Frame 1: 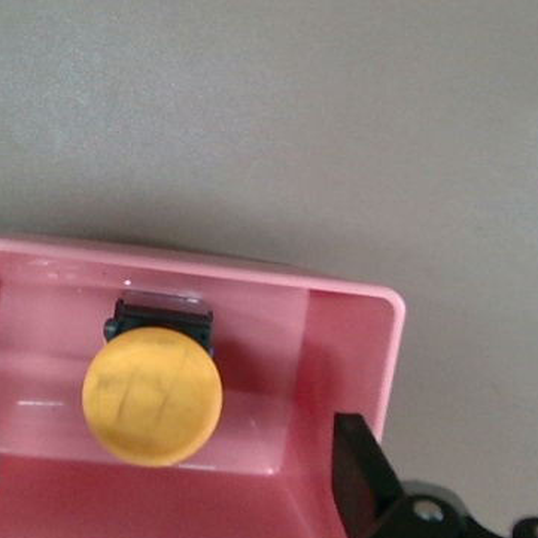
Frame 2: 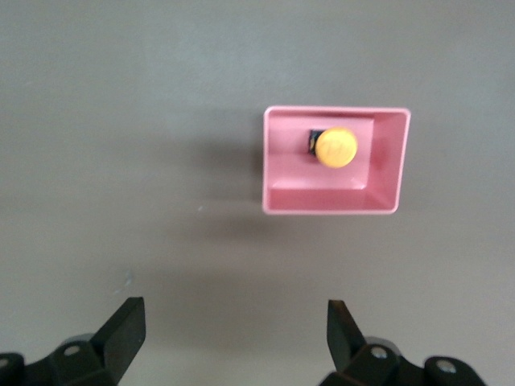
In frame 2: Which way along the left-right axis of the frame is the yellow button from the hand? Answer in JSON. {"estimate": "right"}
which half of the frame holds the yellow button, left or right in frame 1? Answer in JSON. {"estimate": "left"}
